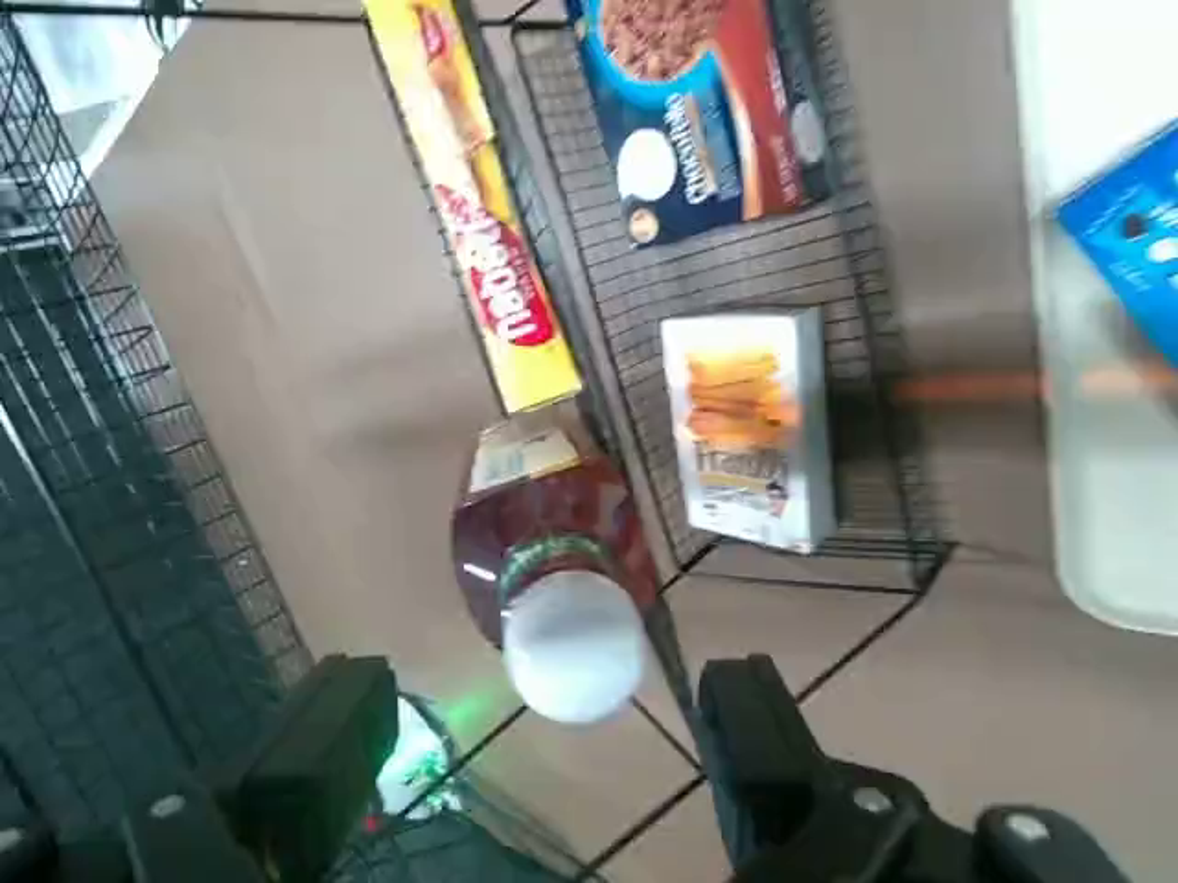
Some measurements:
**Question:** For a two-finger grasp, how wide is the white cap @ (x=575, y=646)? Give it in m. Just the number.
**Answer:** 0.041

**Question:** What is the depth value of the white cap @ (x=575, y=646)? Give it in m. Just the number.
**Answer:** 0.198

